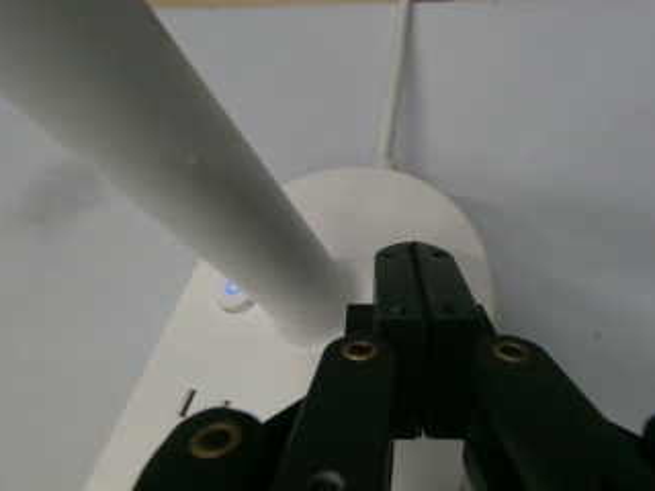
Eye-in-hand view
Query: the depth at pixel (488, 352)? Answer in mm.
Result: About 67 mm from the camera.
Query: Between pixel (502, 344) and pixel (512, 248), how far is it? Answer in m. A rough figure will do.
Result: Looks like 0.09 m.
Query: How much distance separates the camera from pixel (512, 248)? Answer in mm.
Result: Somewhere near 145 mm.
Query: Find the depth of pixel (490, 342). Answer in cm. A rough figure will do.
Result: 7 cm.
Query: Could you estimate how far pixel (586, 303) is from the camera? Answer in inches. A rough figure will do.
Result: Somewhere near 5 in.
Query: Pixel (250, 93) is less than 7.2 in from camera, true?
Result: no
